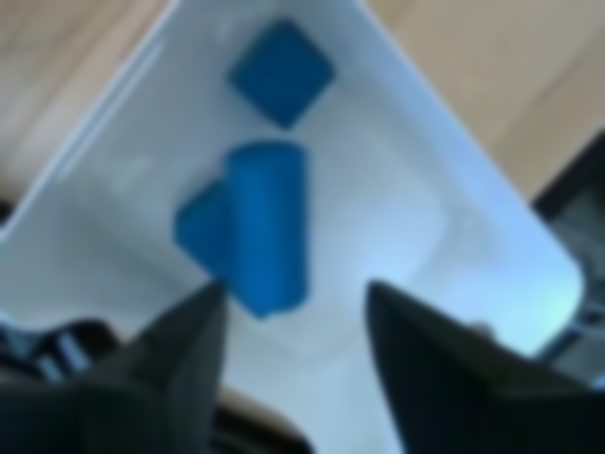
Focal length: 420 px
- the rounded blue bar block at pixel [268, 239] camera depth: 7.2 inches
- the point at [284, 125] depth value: 7.1 inches
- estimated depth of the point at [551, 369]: 2.7 inches
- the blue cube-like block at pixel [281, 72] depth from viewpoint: 6.7 inches
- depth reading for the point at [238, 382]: 8.4 inches
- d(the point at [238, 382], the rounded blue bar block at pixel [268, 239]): 3.3 inches
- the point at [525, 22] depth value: 8.5 inches
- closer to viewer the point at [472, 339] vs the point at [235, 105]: the point at [472, 339]
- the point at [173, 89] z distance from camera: 7.2 inches
